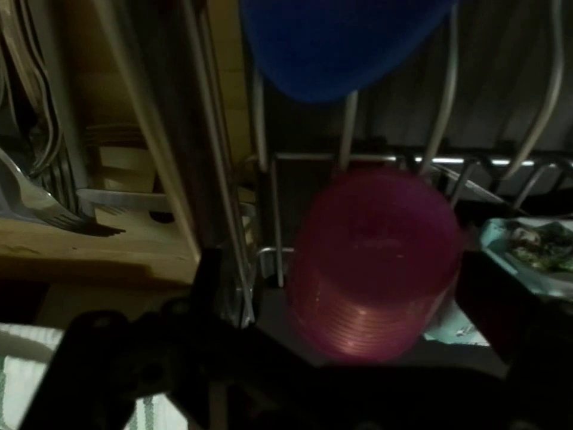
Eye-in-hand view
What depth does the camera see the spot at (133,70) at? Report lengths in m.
0.093 m
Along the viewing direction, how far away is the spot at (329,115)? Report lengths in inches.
7.9 in
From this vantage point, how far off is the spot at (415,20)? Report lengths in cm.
12.6 cm
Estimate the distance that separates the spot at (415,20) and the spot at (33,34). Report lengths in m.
0.172 m
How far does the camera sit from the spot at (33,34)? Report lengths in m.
0.197 m
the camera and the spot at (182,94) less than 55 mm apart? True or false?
false
